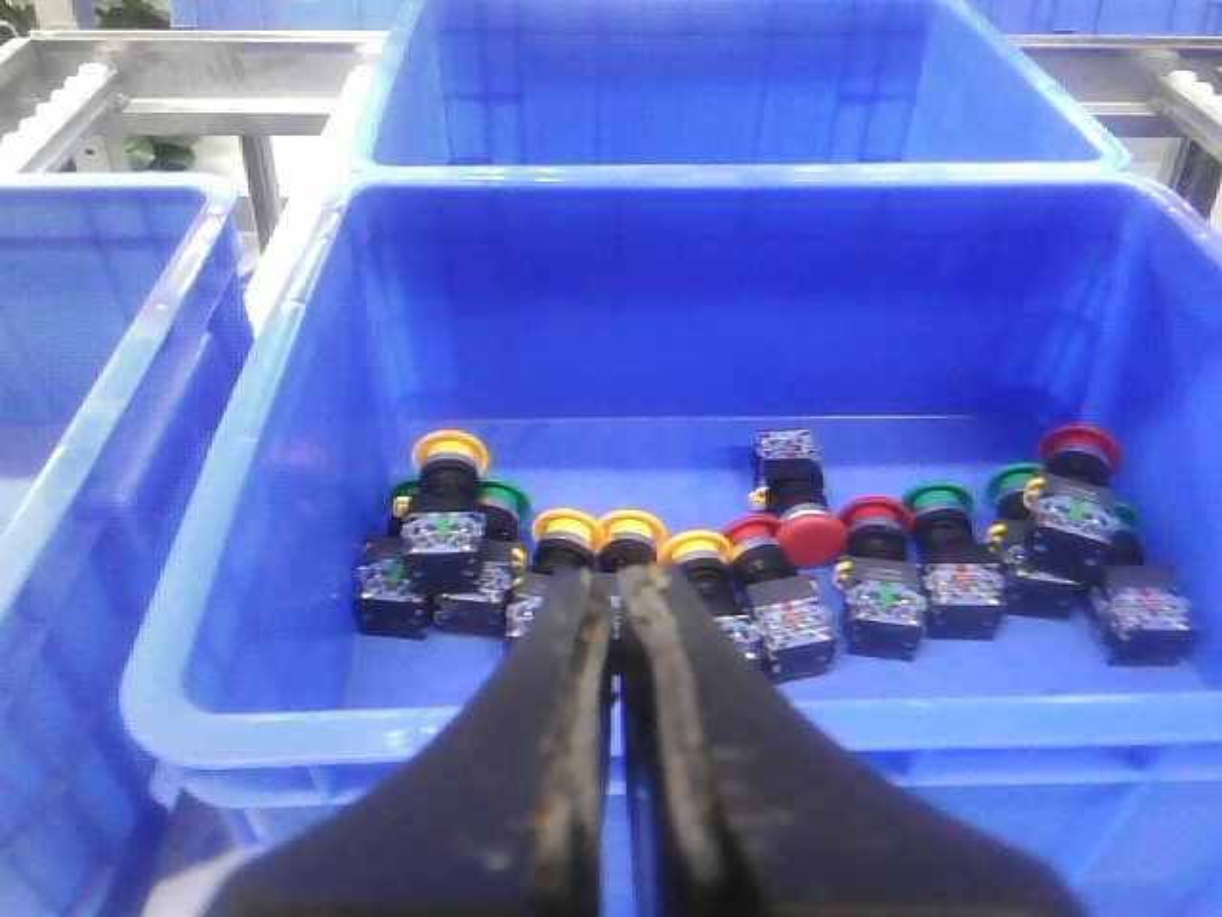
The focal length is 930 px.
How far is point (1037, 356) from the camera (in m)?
0.557
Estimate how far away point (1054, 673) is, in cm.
44.6
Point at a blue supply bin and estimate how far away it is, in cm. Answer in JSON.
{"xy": [506, 85], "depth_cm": 76.3}
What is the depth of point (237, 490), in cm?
30.9
